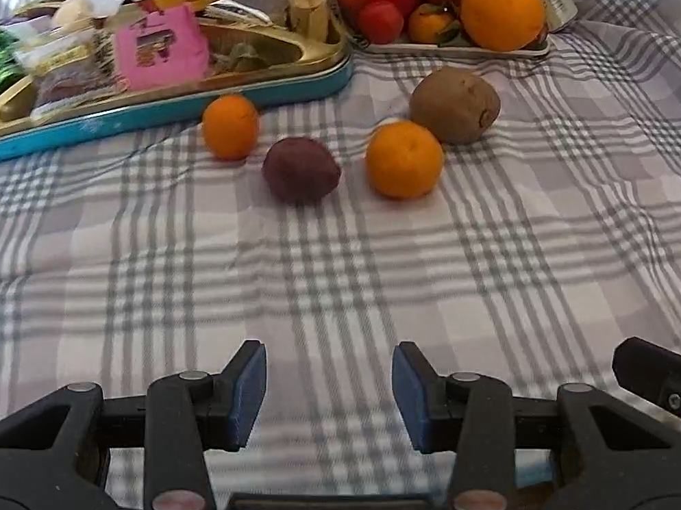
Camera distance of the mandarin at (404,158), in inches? around 10.8 inches
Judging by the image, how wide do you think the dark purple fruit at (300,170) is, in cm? around 4.0 centimeters
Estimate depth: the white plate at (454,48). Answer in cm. around 38.4 centimeters
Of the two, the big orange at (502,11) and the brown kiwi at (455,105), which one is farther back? the big orange
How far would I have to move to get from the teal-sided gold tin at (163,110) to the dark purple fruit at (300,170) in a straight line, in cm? around 11.6 centimeters
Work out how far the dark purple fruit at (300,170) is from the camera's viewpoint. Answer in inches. around 10.8 inches
